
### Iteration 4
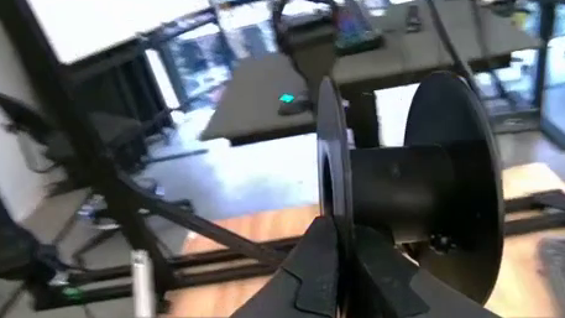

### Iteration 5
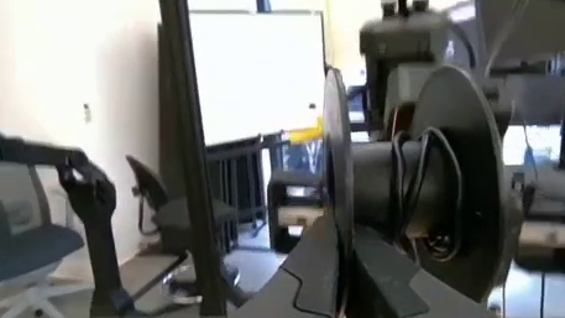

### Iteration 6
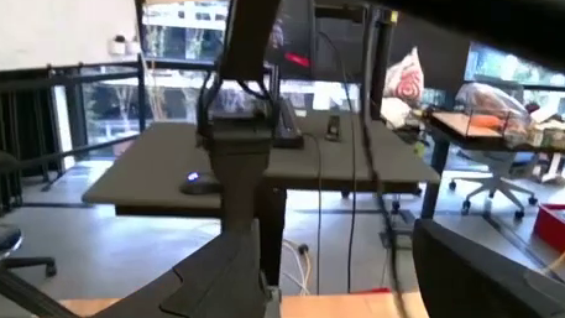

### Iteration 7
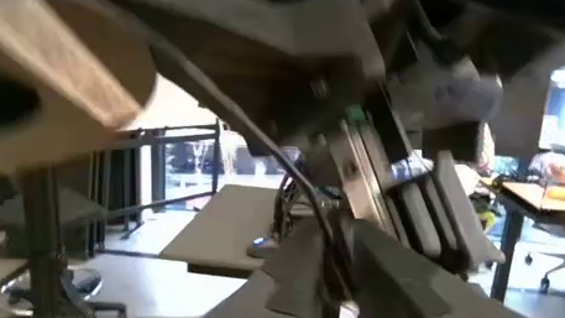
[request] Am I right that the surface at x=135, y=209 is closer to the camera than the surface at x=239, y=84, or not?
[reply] no
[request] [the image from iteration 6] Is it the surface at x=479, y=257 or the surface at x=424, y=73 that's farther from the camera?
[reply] the surface at x=424, y=73
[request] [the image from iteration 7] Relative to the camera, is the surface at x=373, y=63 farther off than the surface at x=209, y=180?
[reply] no
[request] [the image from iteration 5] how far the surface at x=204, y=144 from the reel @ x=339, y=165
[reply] 60 centimetres
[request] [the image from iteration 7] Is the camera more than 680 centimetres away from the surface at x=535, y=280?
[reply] no
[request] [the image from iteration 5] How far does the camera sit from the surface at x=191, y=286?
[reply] 240 centimetres
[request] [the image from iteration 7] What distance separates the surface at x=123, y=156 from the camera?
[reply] 289 centimetres
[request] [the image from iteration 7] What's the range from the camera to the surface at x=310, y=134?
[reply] 13 centimetres
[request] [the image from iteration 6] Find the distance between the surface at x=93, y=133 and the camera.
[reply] 313 centimetres
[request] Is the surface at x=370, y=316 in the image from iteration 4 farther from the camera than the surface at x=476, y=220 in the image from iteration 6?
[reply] no
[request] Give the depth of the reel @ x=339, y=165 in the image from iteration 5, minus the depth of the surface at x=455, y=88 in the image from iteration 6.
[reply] -320 centimetres
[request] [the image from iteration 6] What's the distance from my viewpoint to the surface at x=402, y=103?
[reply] 292 centimetres
